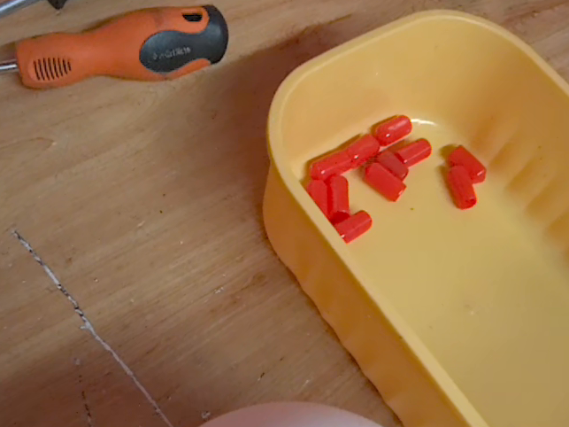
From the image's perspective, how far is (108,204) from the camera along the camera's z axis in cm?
28.8

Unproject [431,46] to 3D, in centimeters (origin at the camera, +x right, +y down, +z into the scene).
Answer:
(7.6, -7.9, 32.7)

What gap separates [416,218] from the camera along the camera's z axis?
329 mm

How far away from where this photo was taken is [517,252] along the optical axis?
1.101ft

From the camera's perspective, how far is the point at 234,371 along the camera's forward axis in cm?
26.1

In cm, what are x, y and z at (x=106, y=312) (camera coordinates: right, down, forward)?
(-8.0, 4.2, 26.0)

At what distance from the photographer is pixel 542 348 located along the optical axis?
0.308 m

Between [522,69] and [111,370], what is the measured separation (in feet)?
0.817

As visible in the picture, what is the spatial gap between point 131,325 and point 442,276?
0.161 meters

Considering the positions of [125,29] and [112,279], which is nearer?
[112,279]

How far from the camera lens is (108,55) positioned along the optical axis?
0.308 meters

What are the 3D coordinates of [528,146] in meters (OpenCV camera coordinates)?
(0.131, -0.032, 0.337)

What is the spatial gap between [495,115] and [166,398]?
0.748ft

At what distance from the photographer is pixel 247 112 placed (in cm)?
34.0

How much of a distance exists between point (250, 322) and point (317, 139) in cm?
10.2

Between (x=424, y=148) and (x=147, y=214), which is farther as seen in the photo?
(x=424, y=148)

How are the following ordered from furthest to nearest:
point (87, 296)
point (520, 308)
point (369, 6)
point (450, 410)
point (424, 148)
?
point (369, 6)
point (424, 148)
point (520, 308)
point (87, 296)
point (450, 410)

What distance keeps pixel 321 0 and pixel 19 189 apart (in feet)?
0.748

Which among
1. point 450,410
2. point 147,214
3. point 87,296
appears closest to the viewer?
point 450,410

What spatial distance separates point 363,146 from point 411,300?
0.085 meters

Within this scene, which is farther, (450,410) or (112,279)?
(112,279)

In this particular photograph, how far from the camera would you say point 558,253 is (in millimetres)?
337

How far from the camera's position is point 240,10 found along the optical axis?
1.249 ft
